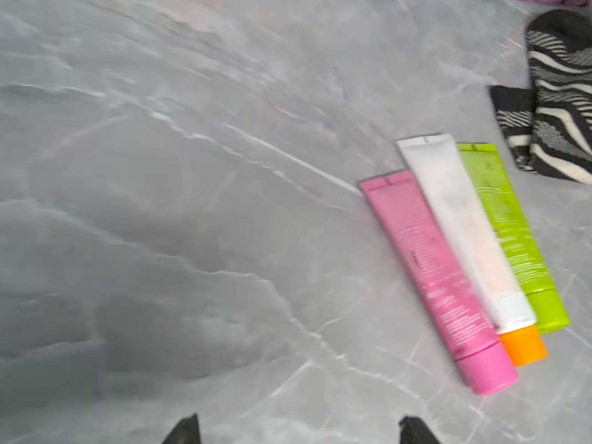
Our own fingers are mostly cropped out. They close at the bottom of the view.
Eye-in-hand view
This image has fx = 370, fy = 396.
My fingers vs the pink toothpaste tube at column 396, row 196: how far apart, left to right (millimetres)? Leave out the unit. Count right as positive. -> 63
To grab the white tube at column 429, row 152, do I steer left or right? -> right
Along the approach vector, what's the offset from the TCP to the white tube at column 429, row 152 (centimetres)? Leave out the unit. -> 22.7
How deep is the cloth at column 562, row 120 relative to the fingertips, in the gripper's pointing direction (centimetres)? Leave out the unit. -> 28.1
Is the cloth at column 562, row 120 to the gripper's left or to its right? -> right
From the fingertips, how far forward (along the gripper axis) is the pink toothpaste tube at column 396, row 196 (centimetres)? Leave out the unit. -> 18.7
